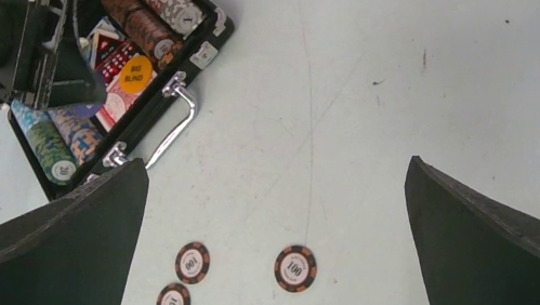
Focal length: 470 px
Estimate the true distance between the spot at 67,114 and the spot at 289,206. That's roughly 30.6 cm.
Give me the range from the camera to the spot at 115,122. Its depth is about 54.8 cm.
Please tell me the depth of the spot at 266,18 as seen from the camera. About 52.1 cm.
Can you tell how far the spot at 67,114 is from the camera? The camera is 56.4 cm from the spot at 67,114.
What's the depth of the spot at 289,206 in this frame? It's about 44.1 cm away.
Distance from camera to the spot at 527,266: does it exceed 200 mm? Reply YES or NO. NO
